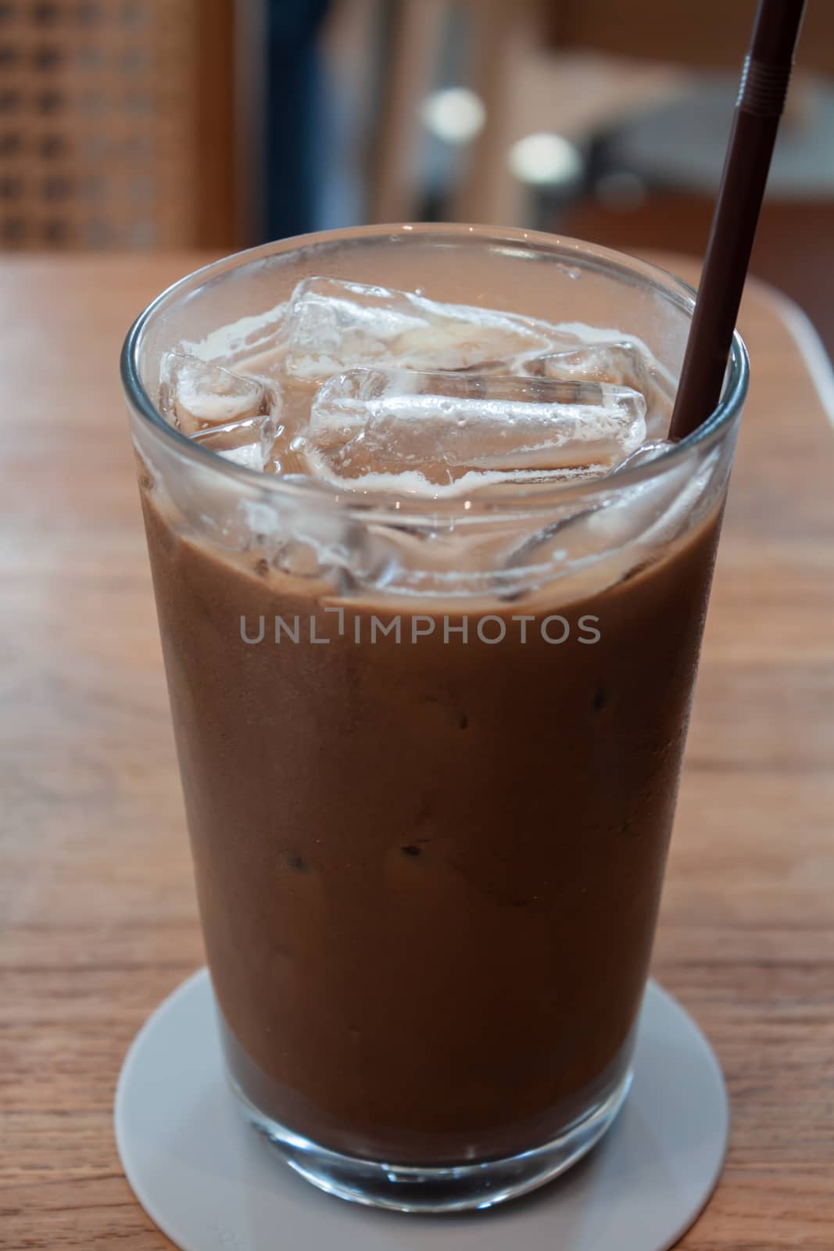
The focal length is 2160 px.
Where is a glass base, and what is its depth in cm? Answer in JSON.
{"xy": [438, 1181], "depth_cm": 34.1}
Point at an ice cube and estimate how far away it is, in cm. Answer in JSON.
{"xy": [467, 427], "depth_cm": 31.6}
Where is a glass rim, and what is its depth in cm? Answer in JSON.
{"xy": [475, 497], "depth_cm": 29.6}
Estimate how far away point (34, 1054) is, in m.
0.368
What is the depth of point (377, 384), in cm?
33.0
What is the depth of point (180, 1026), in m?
0.375
